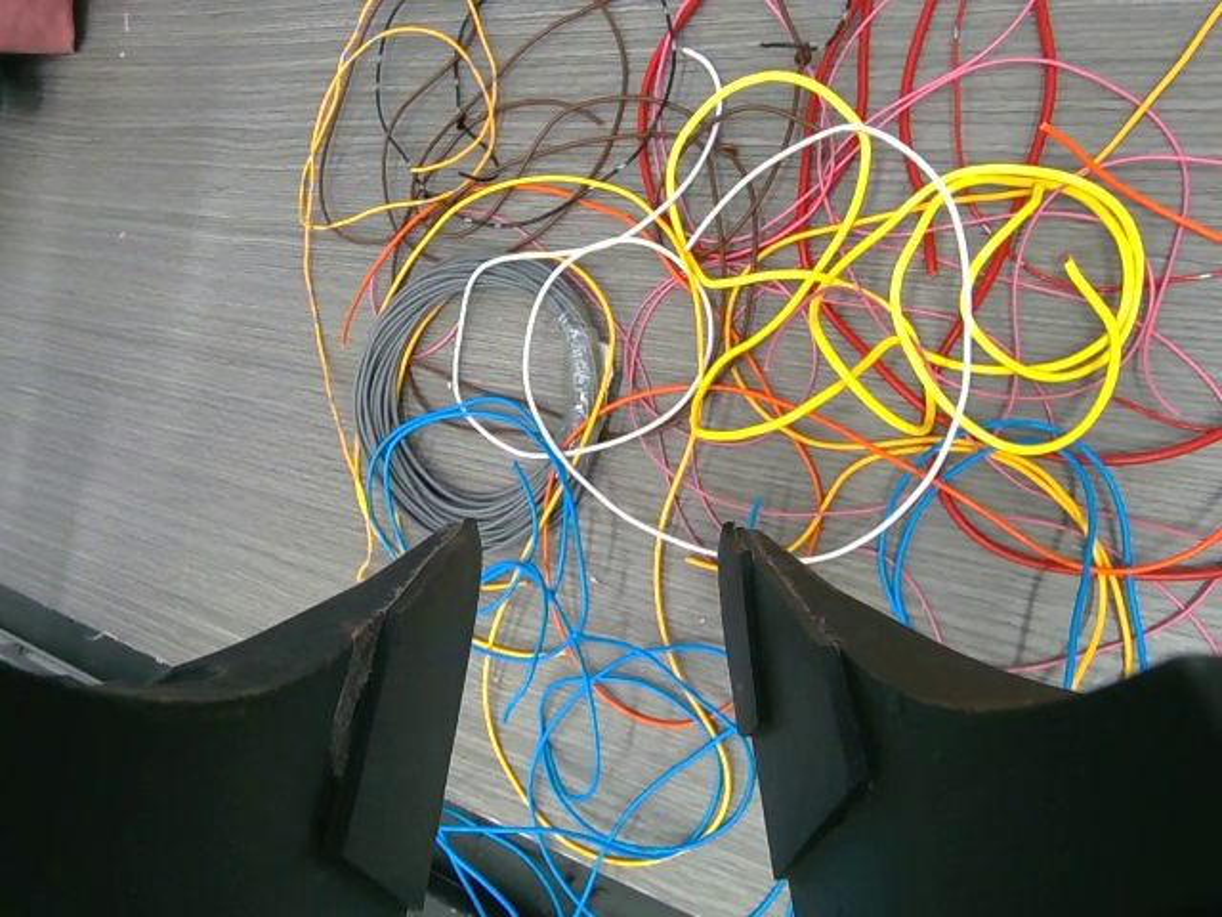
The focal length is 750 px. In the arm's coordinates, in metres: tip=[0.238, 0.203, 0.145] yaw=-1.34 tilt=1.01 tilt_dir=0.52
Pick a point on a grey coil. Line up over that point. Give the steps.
Grey coil: at (392, 344)
Where the gripper would land: (756, 534)
Offset right in the picture ~ -0.153 m
Offset up in the picture ~ 0.078 m
Picture right, in the arm's axes = (cos(yaw), sin(yaw)) = (cos(-1.34), sin(-1.34)) = (0.229, -0.973)
Picture up, in the arm's axes = (-sin(yaw), cos(yaw)) = (0.973, 0.229)
Move = offset right * picture right + offset up * picture up = -0.153 * (0.229, -0.973) + 0.078 * (0.973, 0.229) = (0.041, 0.167) m
Goal = tip + move = (0.238, 0.203) + (0.041, 0.167) = (0.279, 0.370) m
Distance to move = sqrt(0.041**2 + 0.167**2) = 0.172 m
Already lined up (within 0.02 m)? 0.172 >= 0.02, so no
